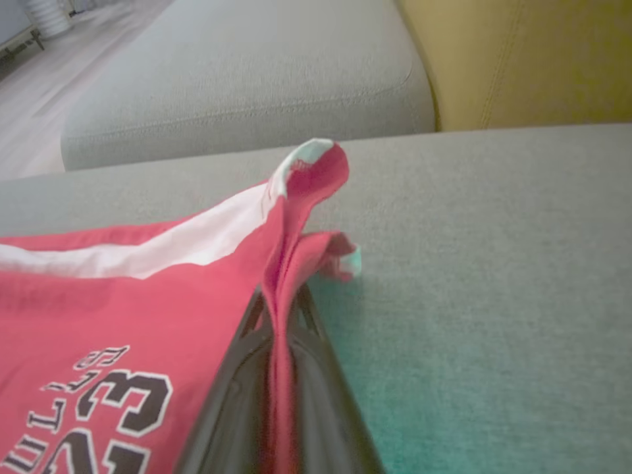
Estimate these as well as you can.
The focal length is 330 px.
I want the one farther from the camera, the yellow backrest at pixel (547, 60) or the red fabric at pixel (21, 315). The yellow backrest.
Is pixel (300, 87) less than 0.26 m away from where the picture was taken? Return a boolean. false
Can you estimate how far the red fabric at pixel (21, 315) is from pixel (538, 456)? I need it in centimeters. Looks like 23.8 cm.
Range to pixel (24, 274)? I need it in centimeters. 16.6 cm from the camera.
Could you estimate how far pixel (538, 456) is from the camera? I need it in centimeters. Close to 11.1 cm.
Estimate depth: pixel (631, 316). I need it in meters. Pixel (631, 316) sits about 0.144 m away.
